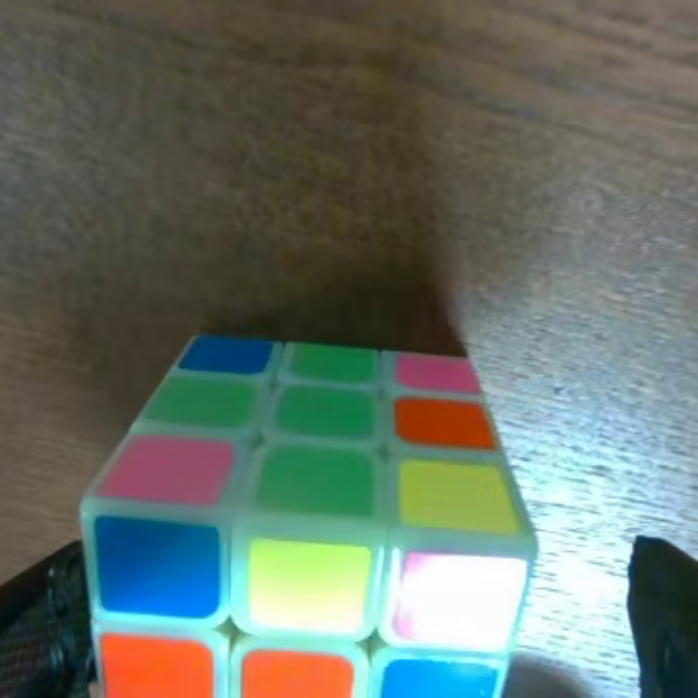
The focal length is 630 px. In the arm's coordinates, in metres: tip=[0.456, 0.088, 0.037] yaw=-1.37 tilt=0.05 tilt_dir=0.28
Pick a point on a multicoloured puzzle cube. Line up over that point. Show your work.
Multicoloured puzzle cube: at (309, 539)
Where the gripper would land: (347, 577)
Offset right in the image ~ -0.004 m
Offset up in the image ~ 0.018 m
Image right, in the arm's axes = (cos(yaw), sin(yaw)) = (cos(-1.37), sin(-1.37)) = (0.199, -0.980)
Image up, in the arm's axes = (-sin(yaw), cos(yaw)) = (0.980, 0.199)
Move = offset right * image right + offset up * image up = -0.004 * (0.199, -0.980) + 0.018 * (0.980, 0.199) = (0.017, 0.008) m
Target = tip + move = (0.456, 0.088) + (0.017, 0.008) = (0.473, 0.096) m
Distance to move = sqrt(0.017**2 + 0.008**2) = 0.019 m
Already lined up (within 0.02 m)? 0.019 < 0.02, so yes
